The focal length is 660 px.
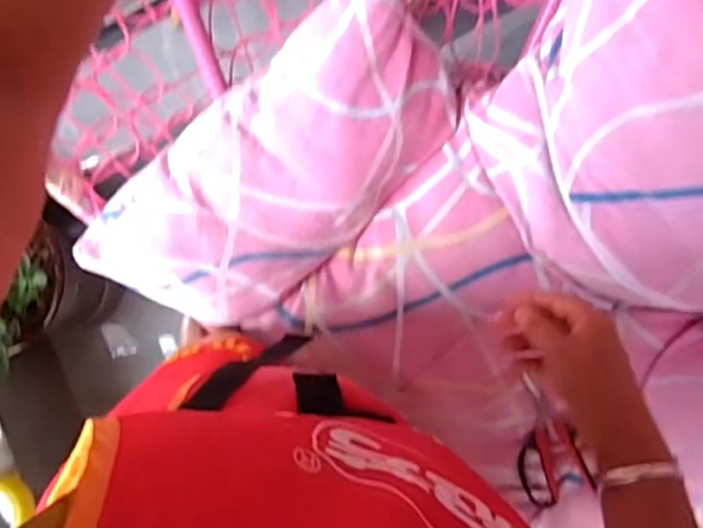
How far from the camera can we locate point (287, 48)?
0.68m

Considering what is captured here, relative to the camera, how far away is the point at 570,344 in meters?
0.49

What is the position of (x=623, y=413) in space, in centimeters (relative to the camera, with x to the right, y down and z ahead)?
(17.9, 9.9, 45.5)

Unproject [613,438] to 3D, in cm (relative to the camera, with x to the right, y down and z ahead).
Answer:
(17.1, 11.4, 45.1)

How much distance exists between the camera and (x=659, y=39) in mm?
624

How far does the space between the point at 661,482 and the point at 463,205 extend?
407mm

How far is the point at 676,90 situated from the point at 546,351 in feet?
1.03

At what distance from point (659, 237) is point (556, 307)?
0.27m

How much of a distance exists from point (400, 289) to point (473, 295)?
8.5 centimetres

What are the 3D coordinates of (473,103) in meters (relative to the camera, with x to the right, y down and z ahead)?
(0.136, -0.183, 0.766)

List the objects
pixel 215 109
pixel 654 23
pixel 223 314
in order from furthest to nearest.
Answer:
pixel 223 314, pixel 215 109, pixel 654 23

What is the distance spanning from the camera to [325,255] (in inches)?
30.52

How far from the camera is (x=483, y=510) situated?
0.28 metres

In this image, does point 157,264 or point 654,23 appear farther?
point 157,264

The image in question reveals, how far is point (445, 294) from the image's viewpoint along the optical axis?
2.592 ft

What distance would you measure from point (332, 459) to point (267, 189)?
48.1 centimetres

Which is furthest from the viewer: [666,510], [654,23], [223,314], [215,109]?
[223,314]

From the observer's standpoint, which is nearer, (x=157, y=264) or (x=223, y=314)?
(x=157, y=264)

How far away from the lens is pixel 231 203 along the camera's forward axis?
2.242 feet

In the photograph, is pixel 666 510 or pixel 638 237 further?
pixel 638 237

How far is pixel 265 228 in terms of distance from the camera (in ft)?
2.30

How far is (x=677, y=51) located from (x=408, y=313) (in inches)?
14.93

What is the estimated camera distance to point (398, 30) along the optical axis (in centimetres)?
68.3
